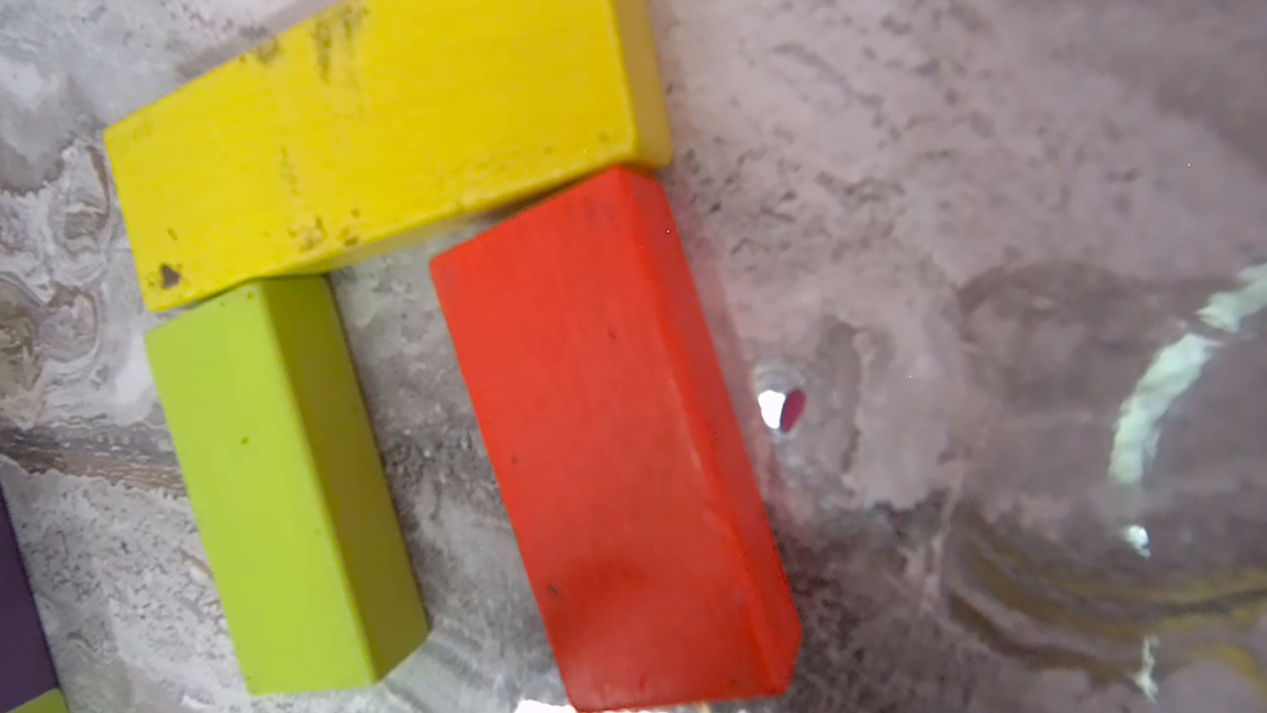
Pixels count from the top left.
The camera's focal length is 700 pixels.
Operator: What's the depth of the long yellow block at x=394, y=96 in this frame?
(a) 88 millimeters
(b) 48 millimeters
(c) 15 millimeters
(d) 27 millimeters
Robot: (a) 88 millimeters
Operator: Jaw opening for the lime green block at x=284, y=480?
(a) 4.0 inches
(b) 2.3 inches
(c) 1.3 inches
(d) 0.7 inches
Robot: (c) 1.3 inches
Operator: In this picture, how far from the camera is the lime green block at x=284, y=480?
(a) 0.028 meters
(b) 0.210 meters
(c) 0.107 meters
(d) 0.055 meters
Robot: (c) 0.107 meters
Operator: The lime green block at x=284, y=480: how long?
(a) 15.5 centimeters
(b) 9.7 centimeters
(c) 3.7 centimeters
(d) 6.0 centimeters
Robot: (d) 6.0 centimeters
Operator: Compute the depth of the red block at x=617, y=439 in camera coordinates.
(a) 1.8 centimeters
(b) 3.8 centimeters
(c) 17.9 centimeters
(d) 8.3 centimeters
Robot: (d) 8.3 centimeters
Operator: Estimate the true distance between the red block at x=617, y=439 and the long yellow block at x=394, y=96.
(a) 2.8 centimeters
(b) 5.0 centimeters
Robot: (b) 5.0 centimeters
